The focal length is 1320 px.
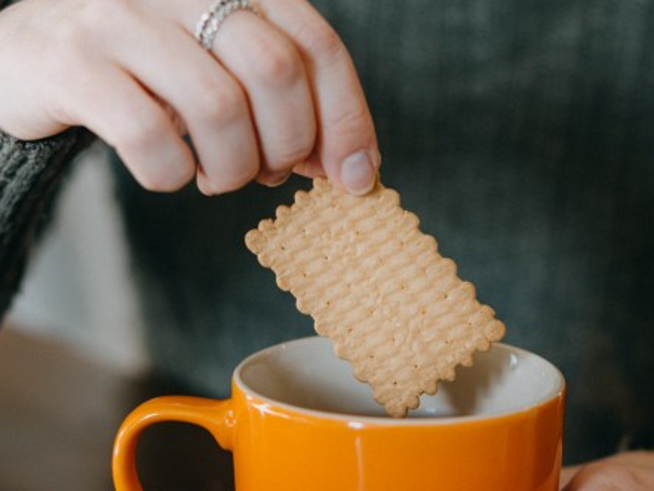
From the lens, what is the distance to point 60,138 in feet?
1.97

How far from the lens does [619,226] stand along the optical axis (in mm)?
942

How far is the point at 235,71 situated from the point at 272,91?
16 millimetres

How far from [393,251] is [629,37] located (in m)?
0.47

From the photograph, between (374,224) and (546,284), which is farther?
(546,284)

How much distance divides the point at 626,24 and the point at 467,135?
0.13 m

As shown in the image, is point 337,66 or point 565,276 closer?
point 337,66

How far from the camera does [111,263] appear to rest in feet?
6.05

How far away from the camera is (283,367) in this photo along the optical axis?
1.80 feet

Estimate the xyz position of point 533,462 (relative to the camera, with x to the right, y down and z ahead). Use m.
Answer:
(0.08, 0.08, 0.48)

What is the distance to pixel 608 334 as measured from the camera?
941mm

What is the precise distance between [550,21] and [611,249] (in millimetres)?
167

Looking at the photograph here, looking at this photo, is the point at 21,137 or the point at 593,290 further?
the point at 593,290

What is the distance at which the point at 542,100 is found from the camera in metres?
0.93

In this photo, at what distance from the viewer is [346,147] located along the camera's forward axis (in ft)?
1.73

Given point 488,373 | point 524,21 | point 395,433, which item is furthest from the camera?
point 524,21

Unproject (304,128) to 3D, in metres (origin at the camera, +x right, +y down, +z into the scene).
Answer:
(-0.01, -0.05, 0.52)

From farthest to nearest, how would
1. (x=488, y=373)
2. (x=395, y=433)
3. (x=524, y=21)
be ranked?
(x=524, y=21) → (x=488, y=373) → (x=395, y=433)

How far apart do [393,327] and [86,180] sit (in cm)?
135

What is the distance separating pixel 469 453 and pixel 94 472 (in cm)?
34

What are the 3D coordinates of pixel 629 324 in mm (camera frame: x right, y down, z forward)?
(220, 57, 948)

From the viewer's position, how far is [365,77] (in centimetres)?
93

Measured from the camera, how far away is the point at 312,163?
0.54 m
